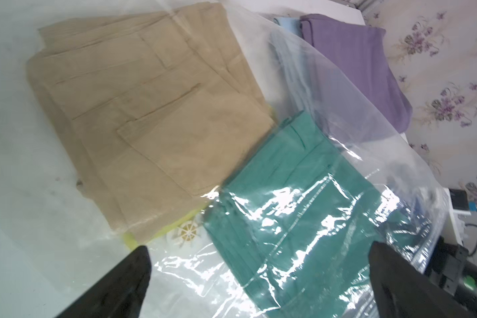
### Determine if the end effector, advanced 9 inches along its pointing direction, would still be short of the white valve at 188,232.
no

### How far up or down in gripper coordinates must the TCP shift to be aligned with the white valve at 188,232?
down: 0.170 metres

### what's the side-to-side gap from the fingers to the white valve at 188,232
left: 0.103 metres

